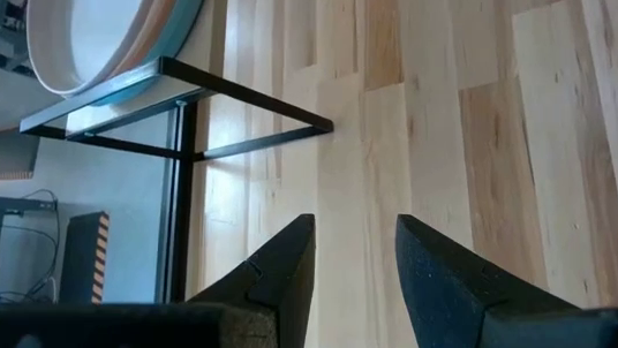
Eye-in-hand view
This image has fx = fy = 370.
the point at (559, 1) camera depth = 253mm.
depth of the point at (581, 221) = 226mm.
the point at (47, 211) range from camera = 2729mm.
